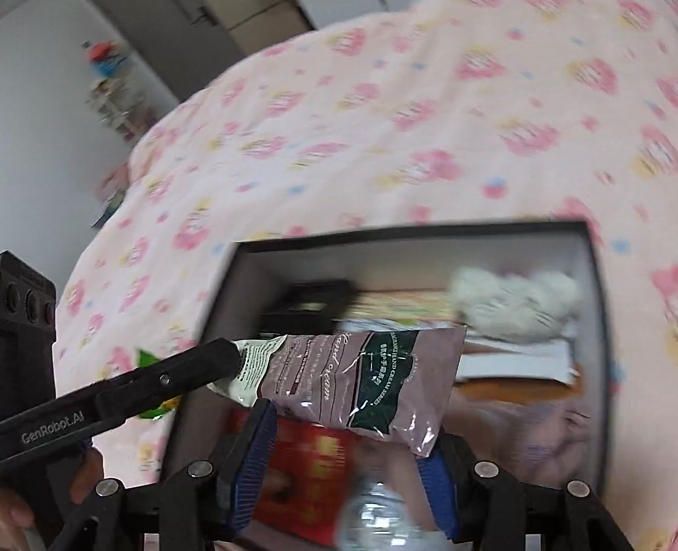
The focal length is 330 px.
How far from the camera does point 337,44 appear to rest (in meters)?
0.625

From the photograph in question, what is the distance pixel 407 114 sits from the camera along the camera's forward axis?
0.479 m

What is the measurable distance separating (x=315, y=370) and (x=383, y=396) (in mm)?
33

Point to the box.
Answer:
(398, 233)

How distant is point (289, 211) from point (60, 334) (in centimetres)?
67.7

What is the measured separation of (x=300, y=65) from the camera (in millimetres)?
664

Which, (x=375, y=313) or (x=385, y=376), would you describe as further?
(x=375, y=313)

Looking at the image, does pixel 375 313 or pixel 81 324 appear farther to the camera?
pixel 81 324

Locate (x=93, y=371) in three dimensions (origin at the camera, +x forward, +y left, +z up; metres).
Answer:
(0.457, 0.451, -0.157)

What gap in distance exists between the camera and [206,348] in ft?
0.453

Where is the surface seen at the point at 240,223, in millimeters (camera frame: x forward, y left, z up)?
(458, 141, 77)

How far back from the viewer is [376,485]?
0.185 m

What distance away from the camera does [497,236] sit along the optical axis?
20.1cm

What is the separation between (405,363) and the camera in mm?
105

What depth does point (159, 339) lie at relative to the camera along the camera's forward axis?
44.5 centimetres

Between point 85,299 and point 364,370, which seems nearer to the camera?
point 364,370

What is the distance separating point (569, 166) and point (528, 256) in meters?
0.198

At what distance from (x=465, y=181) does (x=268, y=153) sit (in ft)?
1.244
